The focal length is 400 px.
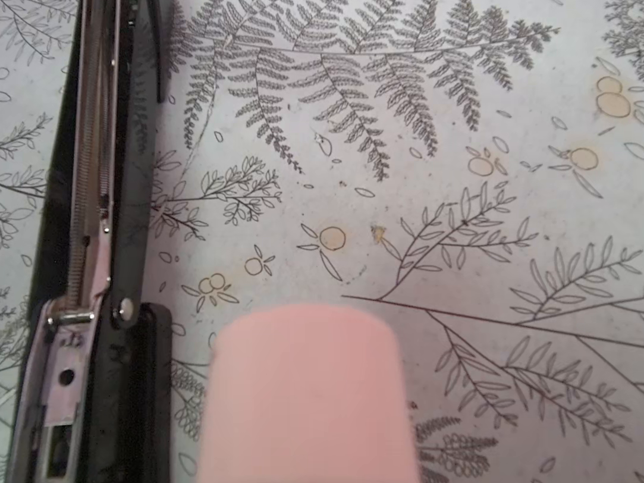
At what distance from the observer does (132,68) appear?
5.13 inches

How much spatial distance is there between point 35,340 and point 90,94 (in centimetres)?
7.1

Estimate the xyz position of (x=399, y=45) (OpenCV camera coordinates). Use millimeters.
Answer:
(30, -71, 159)

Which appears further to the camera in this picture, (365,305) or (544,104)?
(544,104)

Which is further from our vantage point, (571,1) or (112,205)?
(571,1)

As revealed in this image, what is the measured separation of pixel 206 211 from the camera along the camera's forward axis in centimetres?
13.9

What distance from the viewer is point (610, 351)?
12.0 centimetres

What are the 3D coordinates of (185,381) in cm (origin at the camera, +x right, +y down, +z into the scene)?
(-4.2, 4.1, 12.1)

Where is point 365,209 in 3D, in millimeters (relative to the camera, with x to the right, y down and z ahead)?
(14, -10, 137)

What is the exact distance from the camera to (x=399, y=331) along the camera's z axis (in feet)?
0.405

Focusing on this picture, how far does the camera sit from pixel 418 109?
14.9cm

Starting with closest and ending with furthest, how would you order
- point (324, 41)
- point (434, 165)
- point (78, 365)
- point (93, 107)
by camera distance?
1. point (78, 365)
2. point (93, 107)
3. point (434, 165)
4. point (324, 41)

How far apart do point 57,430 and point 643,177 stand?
185 mm

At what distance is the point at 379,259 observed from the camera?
0.430ft

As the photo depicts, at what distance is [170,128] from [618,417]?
6.63 inches

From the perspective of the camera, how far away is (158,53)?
0.493ft

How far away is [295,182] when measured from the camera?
141mm

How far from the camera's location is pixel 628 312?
123mm

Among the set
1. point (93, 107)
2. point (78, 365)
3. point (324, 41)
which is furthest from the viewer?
point (324, 41)

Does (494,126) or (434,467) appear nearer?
(434,467)

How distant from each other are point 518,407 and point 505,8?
5.49 inches

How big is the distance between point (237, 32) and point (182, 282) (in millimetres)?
100

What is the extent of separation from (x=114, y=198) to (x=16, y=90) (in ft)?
0.306
